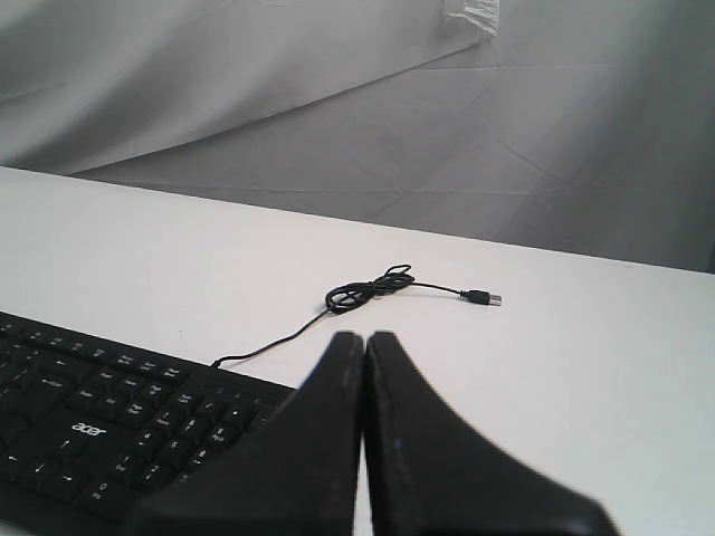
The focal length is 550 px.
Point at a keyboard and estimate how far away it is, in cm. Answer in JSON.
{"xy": [107, 423], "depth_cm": 34.1}
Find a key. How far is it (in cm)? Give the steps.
Pixel: (174, 455)
Opposite edges: (168, 465), (183, 441)
Size in pixels = sqrt((183 - 168)^2 + (465 - 441)^2) = 28 px
Real size: about 1.6 cm
Distance from the camera = focal length * real size / size in pixels = 550 * 1.6 / 28 = 31.4 cm
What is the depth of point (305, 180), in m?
1.216
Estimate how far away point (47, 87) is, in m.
1.253
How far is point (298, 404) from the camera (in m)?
0.084
